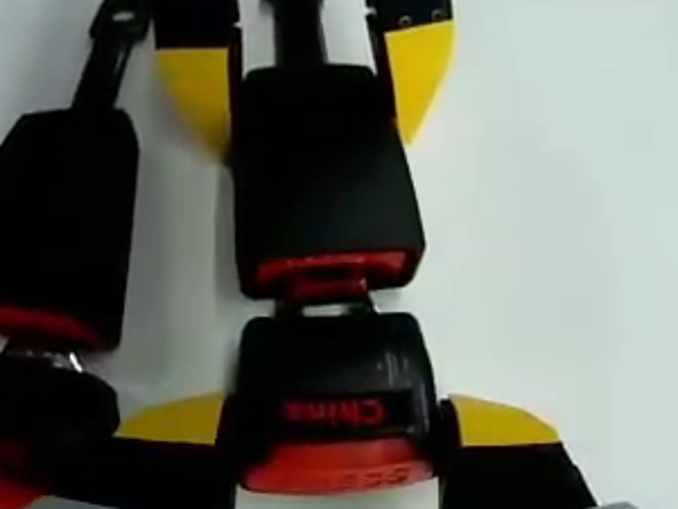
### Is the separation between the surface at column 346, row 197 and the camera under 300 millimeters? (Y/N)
Y

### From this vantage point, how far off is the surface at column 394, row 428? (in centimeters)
11.2

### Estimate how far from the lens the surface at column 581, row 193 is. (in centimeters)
17.7

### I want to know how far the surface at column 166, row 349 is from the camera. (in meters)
0.142

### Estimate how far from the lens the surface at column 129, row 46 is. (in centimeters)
17.6

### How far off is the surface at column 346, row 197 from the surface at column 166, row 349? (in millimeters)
73

